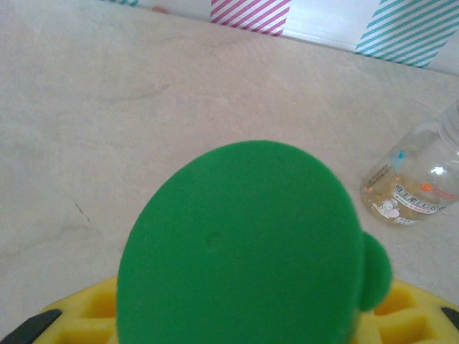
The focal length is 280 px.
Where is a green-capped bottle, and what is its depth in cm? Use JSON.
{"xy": [244, 244], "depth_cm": 5.0}
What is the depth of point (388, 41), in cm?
31.5
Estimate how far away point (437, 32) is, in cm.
30.0
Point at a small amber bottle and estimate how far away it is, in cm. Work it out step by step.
Pixel: (412, 183)
Opposite edges: (402, 138), (448, 206)
Size in the image = √((448 − 402)² + (206 − 138)²) = 82 px
True size ≈ 5.1 cm
Depth = focal length × true size ÷ size in the image = 280 × 5.1 ÷ 82 = 17.4 cm
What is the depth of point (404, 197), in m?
0.185
